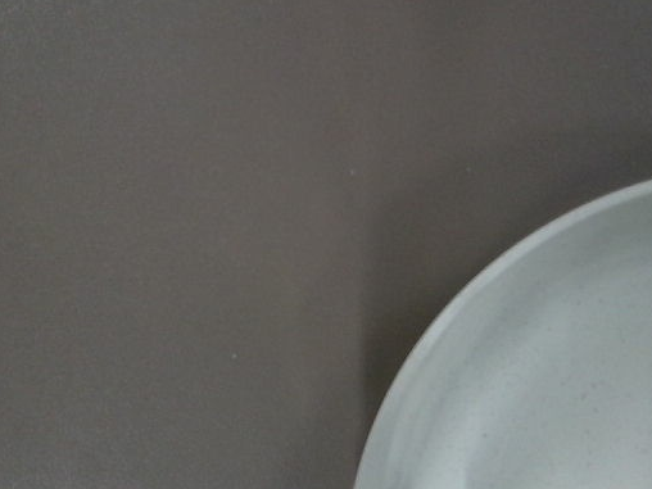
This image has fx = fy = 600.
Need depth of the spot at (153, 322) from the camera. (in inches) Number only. 6.9
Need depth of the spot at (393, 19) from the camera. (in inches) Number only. 6.8
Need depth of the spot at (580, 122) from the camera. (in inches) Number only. 6.7
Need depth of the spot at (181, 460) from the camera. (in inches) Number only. 6.9
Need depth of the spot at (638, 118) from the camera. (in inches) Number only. 6.7
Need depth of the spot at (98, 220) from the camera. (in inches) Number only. 6.9
